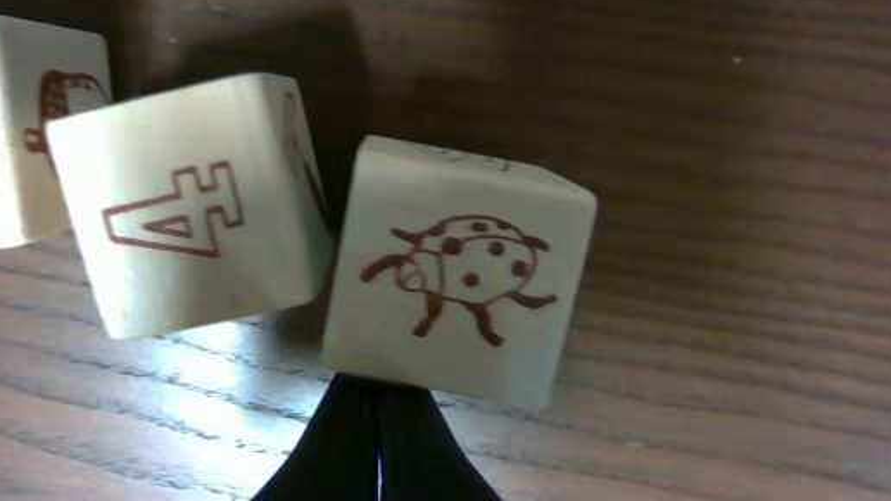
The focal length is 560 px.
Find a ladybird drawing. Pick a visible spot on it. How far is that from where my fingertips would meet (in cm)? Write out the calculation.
Where the fingertips would meet: at (366, 393), depth ≈ 9.5 cm
Ladybird drawing: at (467, 265), depth ≈ 7.0 cm
Ahead = object depth − fingertip depth = 7.0 − 9.5 = -2.5 cm
Right of the fingertips ≈ 1.3 cm
Down from the fingertips ≈ -2.5 cm
Straight-line distance = √(ahead² + right² + down²) = √((-2.5)² + 1.3² + (-2.5)²) = 3.8 cm
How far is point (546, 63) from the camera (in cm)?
9.5
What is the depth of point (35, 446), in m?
0.110
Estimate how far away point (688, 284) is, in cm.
10.0
